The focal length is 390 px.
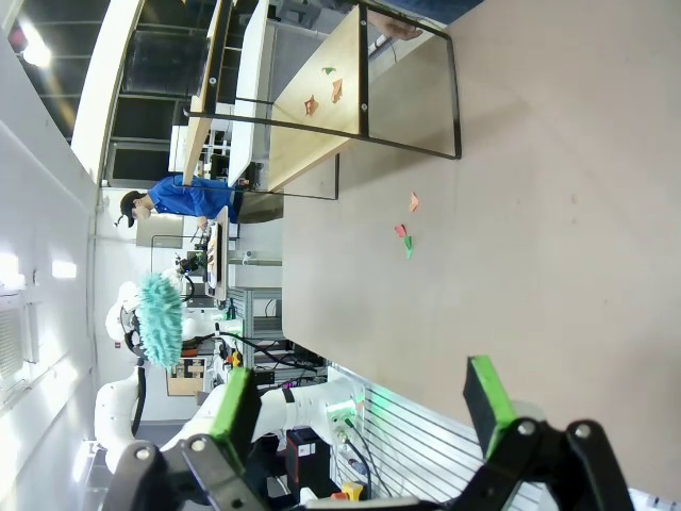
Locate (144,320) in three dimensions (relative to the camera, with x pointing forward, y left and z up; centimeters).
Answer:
(65.6, 37.5, -11.1)

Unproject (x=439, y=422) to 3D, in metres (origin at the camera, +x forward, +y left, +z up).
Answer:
(0.725, -0.204, -0.329)

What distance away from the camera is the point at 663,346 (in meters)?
0.241

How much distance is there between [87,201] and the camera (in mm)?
4375

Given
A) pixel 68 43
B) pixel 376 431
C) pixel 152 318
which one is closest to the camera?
pixel 152 318

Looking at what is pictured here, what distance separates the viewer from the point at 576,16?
11.91 inches

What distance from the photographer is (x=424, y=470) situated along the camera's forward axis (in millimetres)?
750

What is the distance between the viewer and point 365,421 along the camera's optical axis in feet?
3.239

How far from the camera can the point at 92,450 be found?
3847 mm

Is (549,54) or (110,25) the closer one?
(549,54)

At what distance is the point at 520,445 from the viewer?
93mm

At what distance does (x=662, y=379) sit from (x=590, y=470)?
0.891 ft

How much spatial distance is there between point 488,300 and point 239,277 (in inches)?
118.27

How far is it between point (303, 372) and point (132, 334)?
1.885 metres

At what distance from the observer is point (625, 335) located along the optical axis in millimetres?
280

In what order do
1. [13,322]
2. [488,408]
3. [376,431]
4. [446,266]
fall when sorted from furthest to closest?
[13,322] > [376,431] > [446,266] > [488,408]

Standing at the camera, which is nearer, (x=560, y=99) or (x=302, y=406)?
(x=560, y=99)

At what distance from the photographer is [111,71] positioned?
13.101 ft

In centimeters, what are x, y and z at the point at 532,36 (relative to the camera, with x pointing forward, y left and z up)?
(36.5, -23.2, 27.3)

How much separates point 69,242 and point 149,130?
2.016m

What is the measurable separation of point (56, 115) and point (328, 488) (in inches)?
205.42

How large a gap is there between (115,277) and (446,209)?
5491mm
